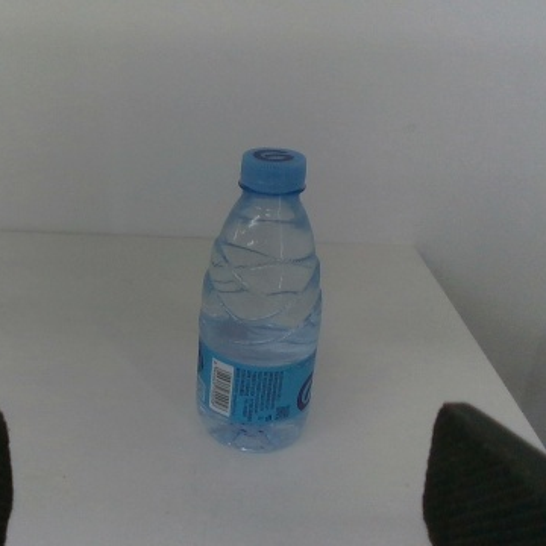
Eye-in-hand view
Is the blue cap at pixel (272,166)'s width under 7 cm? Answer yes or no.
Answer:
Yes
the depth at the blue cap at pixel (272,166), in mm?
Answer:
Roughly 326 mm
